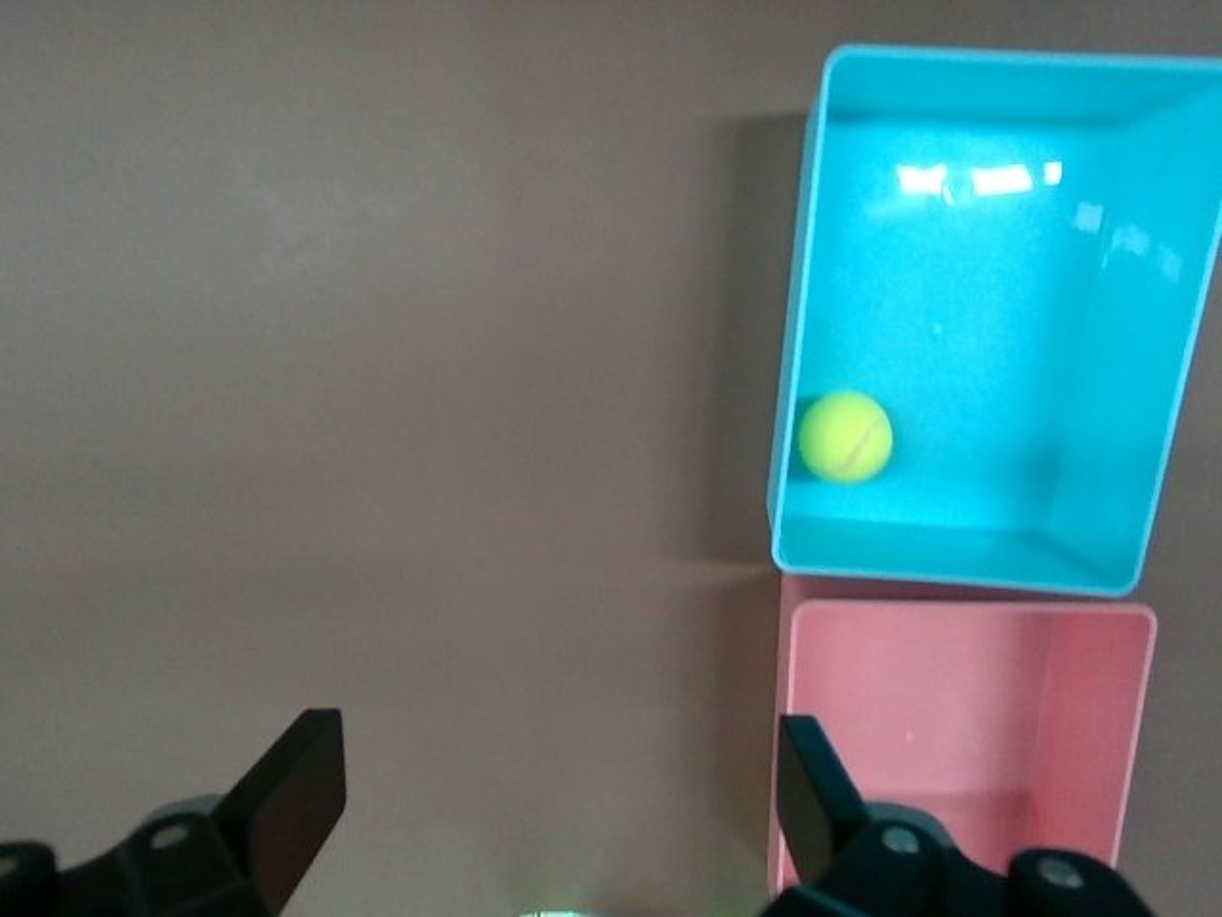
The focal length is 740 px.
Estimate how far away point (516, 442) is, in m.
0.550
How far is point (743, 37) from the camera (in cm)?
47.9
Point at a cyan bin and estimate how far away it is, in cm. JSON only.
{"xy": [1146, 383], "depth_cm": 44.1}
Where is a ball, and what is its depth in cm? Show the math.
Position in the image: (844, 436)
Opposite edges: (845, 392), (845, 482)
Span in the image = 482 - 392 = 90 px
Real span: about 6.0 cm
Distance = focal length * real span / span in the image = 740 * 6.0 / 90 = 49.3 cm
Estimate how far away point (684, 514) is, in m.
0.557
